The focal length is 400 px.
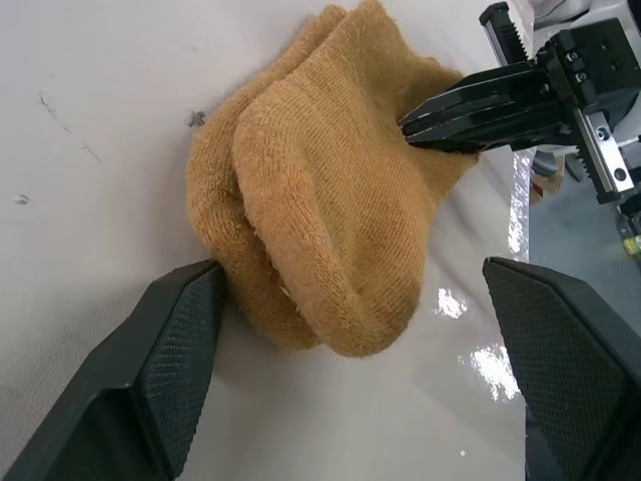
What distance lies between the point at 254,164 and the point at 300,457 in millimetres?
73

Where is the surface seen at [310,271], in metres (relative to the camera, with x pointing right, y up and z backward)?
(-0.002, -0.006, -0.085)

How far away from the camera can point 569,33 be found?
16.7cm

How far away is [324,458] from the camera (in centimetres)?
10.3

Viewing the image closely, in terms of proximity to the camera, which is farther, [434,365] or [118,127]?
[434,365]

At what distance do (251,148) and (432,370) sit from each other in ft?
0.329

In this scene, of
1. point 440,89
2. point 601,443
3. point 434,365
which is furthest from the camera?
point 440,89

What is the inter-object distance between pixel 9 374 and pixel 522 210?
0.253 metres

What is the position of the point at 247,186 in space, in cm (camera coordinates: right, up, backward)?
(-1.7, 1.3, -9.1)

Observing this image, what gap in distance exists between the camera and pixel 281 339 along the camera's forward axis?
9.8 centimetres

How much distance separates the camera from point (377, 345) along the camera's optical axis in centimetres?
9.4

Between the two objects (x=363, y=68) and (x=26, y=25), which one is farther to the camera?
(x=363, y=68)

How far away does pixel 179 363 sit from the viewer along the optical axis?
0.225 feet

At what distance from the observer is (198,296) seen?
0.261 ft

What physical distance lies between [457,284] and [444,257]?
13 millimetres

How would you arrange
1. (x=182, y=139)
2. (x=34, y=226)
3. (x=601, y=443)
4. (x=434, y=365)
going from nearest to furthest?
(x=601, y=443), (x=34, y=226), (x=182, y=139), (x=434, y=365)

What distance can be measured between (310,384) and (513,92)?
0.494 feet

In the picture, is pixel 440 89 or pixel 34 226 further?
pixel 440 89

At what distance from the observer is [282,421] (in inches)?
3.87

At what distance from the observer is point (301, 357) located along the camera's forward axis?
0.106 meters

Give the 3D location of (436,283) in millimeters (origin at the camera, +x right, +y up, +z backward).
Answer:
(47, -16, -161)

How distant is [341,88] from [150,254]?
8.5cm

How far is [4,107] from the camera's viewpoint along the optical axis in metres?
0.087
